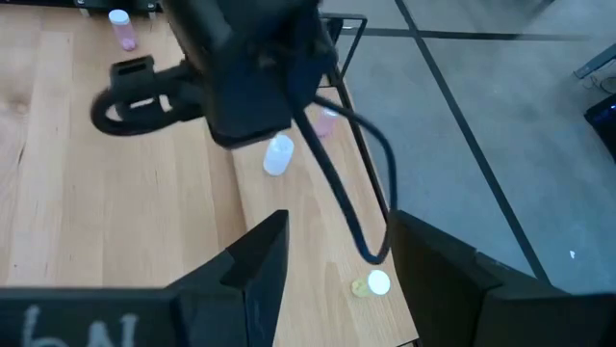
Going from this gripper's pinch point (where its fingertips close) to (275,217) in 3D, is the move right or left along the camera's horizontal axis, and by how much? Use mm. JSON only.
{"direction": "left", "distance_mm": 20}

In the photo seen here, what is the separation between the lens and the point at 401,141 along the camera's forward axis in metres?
1.751

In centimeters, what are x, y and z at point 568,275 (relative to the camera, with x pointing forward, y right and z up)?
(163.6, 140.2, -56.6)

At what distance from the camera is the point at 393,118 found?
181.4cm

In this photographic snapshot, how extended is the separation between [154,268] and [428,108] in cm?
187.8

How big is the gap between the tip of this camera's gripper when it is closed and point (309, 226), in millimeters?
320

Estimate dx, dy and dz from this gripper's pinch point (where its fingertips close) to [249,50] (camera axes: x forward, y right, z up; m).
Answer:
(0.019, -0.034, 0.068)

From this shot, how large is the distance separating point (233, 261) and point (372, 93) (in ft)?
6.216

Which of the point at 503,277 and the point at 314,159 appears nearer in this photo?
the point at 503,277

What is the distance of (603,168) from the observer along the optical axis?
212.0 centimetres

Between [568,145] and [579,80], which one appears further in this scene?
[579,80]

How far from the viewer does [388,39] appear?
6.992ft

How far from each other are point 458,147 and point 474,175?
0.189 meters

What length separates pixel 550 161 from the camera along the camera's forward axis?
2012mm

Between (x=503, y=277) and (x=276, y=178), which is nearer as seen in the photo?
(x=503, y=277)

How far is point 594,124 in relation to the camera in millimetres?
2320

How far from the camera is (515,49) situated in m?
2.496

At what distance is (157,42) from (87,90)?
0.487 feet

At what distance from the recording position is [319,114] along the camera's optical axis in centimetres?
51.4

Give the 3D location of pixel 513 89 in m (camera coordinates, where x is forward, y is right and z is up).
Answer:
(2.256, 1.527, 0.587)

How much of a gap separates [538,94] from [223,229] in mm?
2713

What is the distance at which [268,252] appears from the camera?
73mm

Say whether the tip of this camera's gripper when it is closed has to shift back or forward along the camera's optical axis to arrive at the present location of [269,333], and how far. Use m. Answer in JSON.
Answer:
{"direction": "back", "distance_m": 0.029}

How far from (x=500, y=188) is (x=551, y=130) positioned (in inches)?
31.17

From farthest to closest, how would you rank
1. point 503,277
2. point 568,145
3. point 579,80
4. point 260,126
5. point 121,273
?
point 579,80 > point 568,145 > point 121,273 > point 260,126 > point 503,277

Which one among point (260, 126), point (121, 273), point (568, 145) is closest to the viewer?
point (260, 126)

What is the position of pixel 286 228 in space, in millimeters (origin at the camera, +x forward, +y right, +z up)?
(99, -6, -19)
